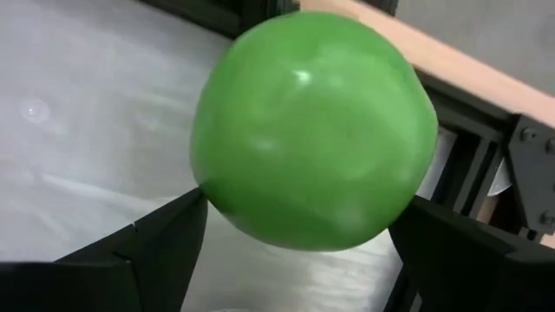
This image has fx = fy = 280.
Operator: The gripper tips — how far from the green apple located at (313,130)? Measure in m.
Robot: 0.044 metres
